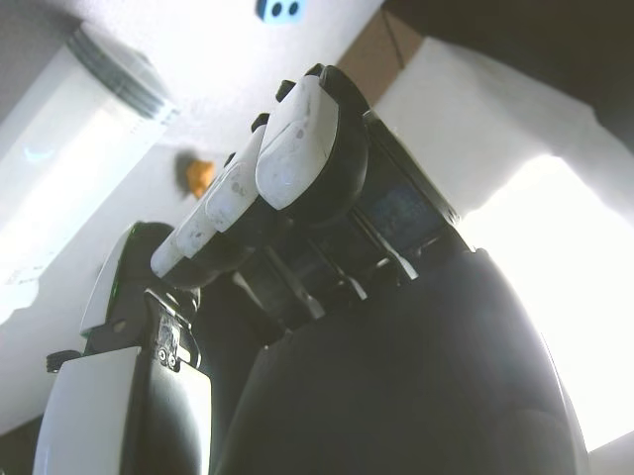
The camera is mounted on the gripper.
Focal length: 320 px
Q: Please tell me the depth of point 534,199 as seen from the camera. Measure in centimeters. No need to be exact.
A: ~52 centimeters.
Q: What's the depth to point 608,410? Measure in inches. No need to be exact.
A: ~24 inches.
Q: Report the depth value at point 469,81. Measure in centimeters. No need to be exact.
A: ~50 centimeters.
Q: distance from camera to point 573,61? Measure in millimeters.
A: ~482 millimeters.
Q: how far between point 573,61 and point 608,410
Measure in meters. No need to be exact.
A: ~0.62 meters.
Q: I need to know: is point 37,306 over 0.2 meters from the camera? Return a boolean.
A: True
